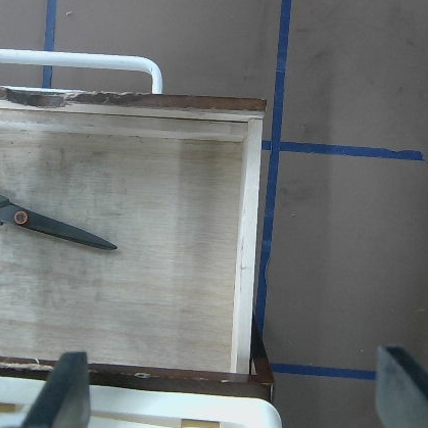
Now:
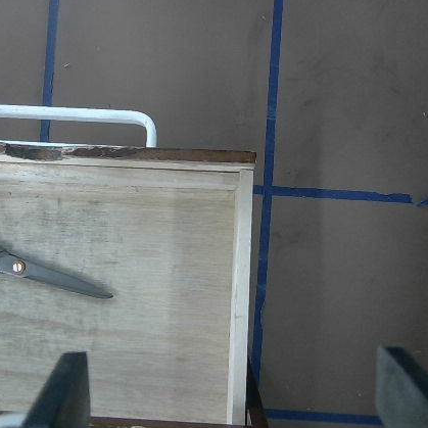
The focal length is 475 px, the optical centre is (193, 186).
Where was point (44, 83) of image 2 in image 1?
[46, 27]
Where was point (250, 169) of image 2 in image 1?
[259, 117]
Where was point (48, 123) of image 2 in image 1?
[50, 68]
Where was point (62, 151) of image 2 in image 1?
[65, 97]
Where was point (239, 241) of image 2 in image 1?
[246, 192]
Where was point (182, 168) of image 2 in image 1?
[189, 116]
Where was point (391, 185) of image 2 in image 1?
[402, 142]
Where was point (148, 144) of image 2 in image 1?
[154, 90]
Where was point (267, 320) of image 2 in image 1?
[271, 276]
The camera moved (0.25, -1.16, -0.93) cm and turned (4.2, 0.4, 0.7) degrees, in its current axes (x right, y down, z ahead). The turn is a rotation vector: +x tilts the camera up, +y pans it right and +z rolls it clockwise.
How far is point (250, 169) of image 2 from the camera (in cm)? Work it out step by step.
Same point in image 1: (259, 117)
Lens distortion: small
With the camera's turn undone = (259, 117) rotated by (-4.2, -0.4, -0.7) degrees = (254, 152)
Shift in y = 152 - 169 = -17 px
Pixels from centre = 152 - 186 = -34 px
Depth = (focal length * move down - pixels from centre * move ahead) / shift = (475 * (-1.16) - (-34) * (-0.93)) / (-17) = (-551 - 31.62) / (-17) = -582.62 / (-17) = 34.3 cm
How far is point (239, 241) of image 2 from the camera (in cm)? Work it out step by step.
Same point in image 1: (246, 192)
Lens distortion: small
With the camera's turn undone = (246, 192) rotated by (-4.2, -0.4, -0.7) degrees = (243, 226)
Shift in y = 226 - 241 = -15 px
Pixels from centre = 226 - 186 = 40 px
Depth = (focal length * move down - pixels from centre * move ahead) / shift = (475 * (-1.16) - 40 * (-0.93)) / (-15) = (-551 - (-37.2)) / (-15) = -513.8 / (-15) = 34.3 cm
